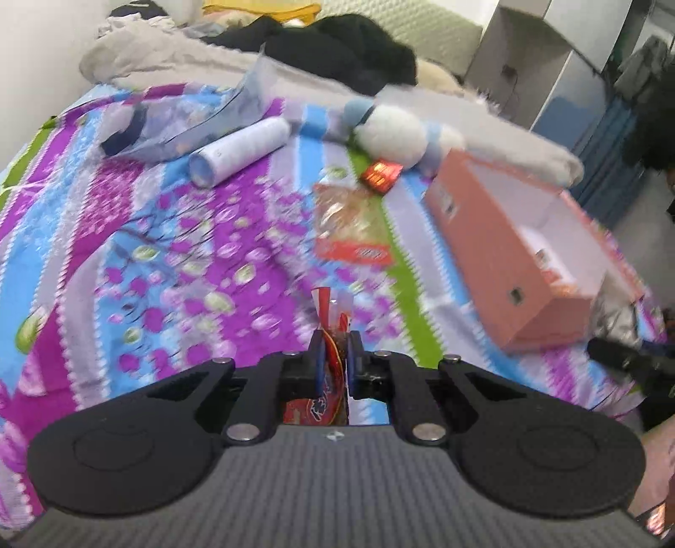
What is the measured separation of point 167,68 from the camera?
22.70 inches

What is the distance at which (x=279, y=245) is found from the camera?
1.127 ft

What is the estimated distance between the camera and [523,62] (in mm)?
1709

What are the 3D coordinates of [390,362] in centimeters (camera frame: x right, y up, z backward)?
(1.7, -3.3, -10.1)

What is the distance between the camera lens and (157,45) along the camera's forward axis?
22.81 inches

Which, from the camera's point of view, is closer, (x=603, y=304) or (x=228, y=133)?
(x=603, y=304)

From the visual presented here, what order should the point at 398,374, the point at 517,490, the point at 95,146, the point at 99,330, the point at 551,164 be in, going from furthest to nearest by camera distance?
the point at 551,164
the point at 95,146
the point at 99,330
the point at 398,374
the point at 517,490

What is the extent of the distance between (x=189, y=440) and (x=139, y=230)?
1.003 ft

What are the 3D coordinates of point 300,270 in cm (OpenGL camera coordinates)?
(-3.8, -0.7, -32.7)

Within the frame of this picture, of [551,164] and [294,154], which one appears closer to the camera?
[294,154]

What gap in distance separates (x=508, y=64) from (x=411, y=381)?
2.654 meters

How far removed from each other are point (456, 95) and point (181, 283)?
1346mm

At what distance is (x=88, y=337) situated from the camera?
0.190m

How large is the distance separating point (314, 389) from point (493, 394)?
56 millimetres

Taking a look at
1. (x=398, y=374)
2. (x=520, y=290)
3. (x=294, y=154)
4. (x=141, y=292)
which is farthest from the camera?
(x=294, y=154)

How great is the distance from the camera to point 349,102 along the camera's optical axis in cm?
57.3

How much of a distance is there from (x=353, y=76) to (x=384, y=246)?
587mm

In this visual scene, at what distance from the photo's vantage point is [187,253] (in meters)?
0.324

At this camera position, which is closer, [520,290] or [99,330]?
[99,330]

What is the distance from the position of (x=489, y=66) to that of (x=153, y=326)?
2.546 m

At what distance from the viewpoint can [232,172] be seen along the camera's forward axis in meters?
0.430

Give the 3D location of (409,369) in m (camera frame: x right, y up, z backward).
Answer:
(0.023, -0.033, -0.093)

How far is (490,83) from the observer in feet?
6.297
